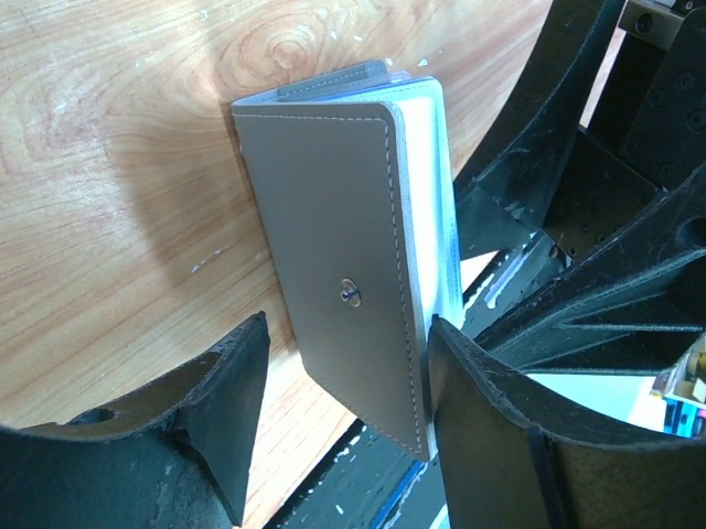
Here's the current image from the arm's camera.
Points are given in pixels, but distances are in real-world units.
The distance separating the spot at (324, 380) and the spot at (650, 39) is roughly 0.16 m.
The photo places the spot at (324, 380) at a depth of 0.19 m.
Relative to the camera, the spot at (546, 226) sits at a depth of 0.21 m.
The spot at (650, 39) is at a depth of 0.15 m.
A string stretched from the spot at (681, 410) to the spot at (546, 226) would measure 4.37 m.
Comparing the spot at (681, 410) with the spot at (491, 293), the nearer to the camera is the spot at (491, 293).
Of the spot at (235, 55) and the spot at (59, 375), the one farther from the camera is the spot at (235, 55).
